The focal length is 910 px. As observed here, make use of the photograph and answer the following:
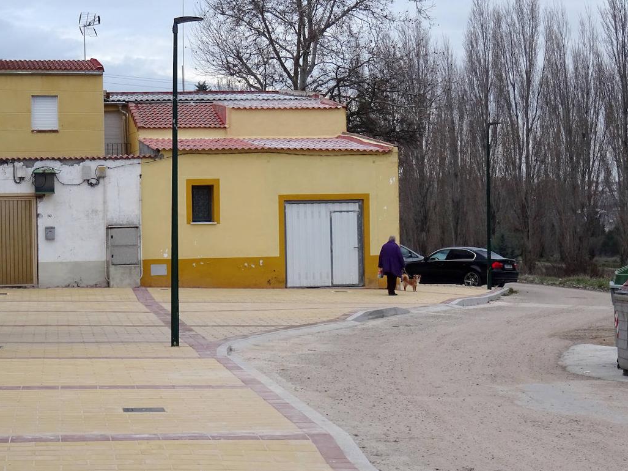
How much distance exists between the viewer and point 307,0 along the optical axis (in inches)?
1617

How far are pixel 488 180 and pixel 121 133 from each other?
487 inches

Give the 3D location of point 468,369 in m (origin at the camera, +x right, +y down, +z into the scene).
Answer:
(2.10, 1.82, 12.53)

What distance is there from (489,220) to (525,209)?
1887 centimetres

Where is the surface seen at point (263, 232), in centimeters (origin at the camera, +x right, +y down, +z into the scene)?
(-142, -8, 2552)

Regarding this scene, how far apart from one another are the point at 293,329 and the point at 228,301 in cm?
547

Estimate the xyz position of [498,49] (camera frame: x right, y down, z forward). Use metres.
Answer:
(9.67, -9.72, 48.20)

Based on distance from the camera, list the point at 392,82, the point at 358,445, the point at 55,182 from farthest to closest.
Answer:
the point at 392,82, the point at 55,182, the point at 358,445

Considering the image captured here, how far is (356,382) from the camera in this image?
36.8 feet

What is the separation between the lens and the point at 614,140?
42464mm

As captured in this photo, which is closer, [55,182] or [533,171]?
[55,182]

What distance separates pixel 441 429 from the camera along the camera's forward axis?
8.46m

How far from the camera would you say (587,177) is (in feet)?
144

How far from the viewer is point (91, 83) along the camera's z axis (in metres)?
28.1

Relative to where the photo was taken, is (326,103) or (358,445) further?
(326,103)

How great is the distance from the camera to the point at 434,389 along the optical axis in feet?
35.4

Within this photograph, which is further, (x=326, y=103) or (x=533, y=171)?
(x=533, y=171)

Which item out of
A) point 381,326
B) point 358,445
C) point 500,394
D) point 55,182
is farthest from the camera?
point 55,182

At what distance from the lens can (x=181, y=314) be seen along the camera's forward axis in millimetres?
18827

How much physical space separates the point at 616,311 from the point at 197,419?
7.05m

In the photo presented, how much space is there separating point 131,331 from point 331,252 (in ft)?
35.5

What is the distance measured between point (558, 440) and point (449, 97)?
42.1 m

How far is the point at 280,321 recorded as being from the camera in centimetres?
1772
